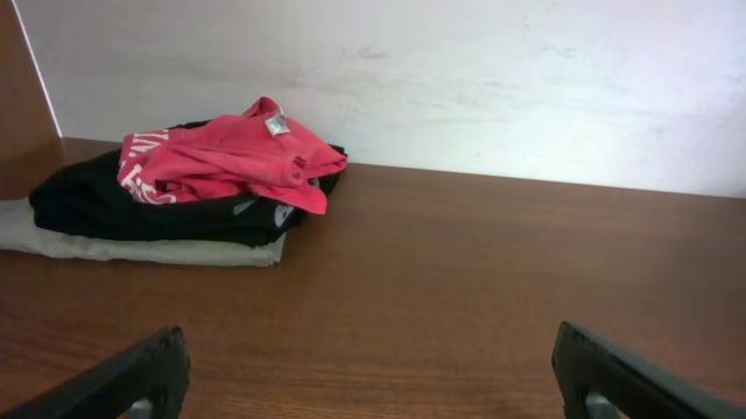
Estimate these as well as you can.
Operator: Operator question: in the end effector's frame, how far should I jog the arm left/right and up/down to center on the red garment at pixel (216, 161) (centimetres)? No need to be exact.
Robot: left by 17, down by 6
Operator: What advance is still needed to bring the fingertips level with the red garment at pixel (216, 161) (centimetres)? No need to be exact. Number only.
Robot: 31
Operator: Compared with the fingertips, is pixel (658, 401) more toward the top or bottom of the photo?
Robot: bottom
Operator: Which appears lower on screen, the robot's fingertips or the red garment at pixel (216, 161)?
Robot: the robot's fingertips
